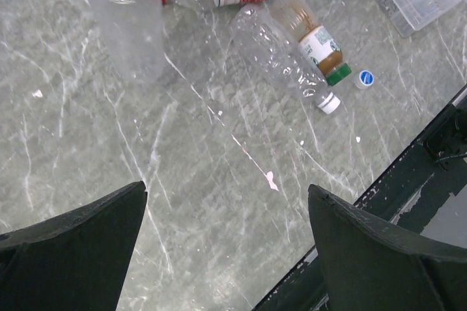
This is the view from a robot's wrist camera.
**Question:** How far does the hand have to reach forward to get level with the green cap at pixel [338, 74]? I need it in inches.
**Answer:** 12.4

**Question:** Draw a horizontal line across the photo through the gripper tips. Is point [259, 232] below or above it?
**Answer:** below

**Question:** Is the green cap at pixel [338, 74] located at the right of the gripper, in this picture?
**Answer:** yes

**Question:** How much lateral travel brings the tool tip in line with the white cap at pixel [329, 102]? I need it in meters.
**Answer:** right 0.147

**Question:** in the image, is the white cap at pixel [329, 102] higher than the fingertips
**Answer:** yes

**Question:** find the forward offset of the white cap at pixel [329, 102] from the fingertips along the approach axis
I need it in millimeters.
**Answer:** 265

